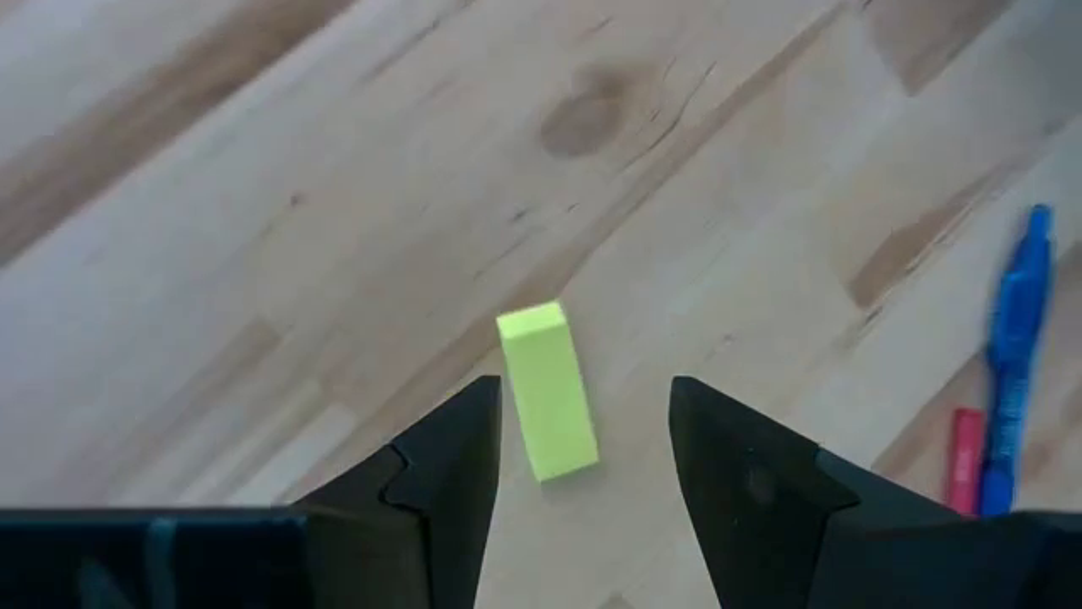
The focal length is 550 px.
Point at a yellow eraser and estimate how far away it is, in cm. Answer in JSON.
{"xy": [545, 389], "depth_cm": 16.2}
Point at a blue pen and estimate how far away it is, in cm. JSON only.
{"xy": [1015, 362], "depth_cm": 20.1}
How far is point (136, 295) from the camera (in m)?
0.14
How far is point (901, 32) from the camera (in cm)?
19.3
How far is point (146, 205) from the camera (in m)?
0.14
